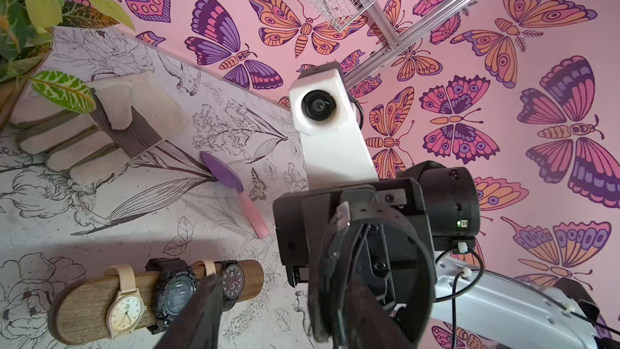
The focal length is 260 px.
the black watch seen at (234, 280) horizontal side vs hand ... left
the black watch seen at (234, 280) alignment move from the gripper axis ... 0.070 meters to the left, 0.232 meters down
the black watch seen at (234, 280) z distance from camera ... 0.359 meters
